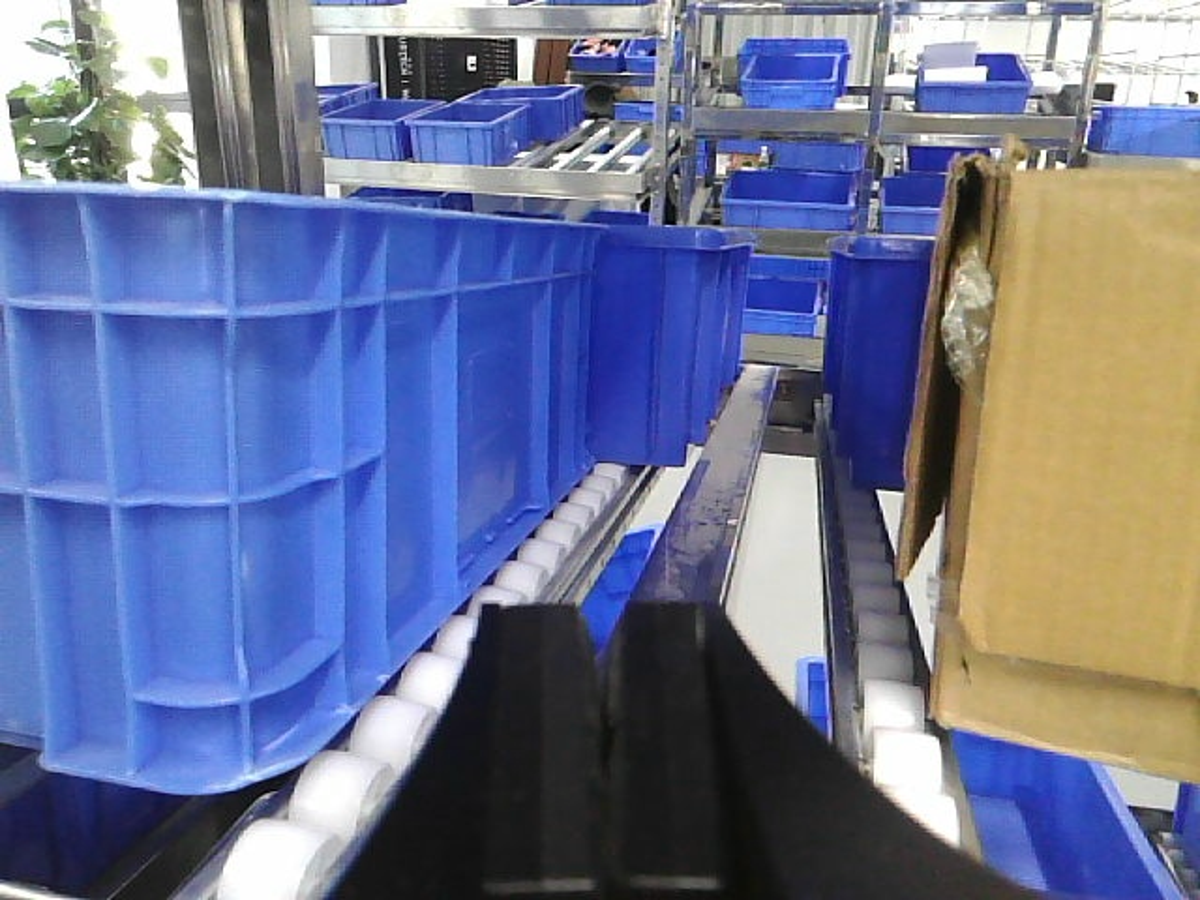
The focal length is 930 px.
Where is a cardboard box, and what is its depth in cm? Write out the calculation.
Location: (1060, 473)
Endpoints: (1049, 171), (1049, 747)
Size in pixels = 747 - 171 = 576 px
True size ~ 19.3 cm
Distance = focal length * true size / size in pixels = 930 * 19.3 / 576 = 31.2 cm
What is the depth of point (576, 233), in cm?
53.7
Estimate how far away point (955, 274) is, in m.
0.310
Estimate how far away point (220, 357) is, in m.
0.242
